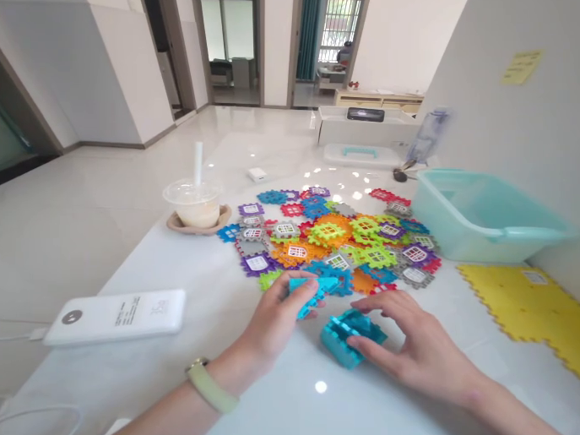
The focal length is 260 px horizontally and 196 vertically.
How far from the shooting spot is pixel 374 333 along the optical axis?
0.331 m

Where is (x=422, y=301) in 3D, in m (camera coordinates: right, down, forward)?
(0.216, 0.177, 0.460)

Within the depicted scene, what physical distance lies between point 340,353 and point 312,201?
379mm

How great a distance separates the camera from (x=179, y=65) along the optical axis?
2.974 metres

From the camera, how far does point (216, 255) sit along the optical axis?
47.7cm

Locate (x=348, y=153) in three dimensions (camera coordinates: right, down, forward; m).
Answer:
(0.200, -0.289, 0.864)

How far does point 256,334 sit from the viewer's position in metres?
0.285

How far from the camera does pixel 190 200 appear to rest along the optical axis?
1.507 ft

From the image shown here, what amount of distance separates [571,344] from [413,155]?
0.681 metres

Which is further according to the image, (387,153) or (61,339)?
(387,153)

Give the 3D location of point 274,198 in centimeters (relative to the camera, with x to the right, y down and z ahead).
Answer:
(-3.6, -6.1, 61.7)

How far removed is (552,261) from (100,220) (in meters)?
2.085

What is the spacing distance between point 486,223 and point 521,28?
1.777 ft

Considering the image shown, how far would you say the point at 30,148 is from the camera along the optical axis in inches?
91.05

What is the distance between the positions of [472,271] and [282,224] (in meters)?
0.345

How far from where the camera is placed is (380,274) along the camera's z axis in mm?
445

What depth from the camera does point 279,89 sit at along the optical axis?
3692 millimetres

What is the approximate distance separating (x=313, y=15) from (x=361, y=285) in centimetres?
724.3

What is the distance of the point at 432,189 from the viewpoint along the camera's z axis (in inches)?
19.21
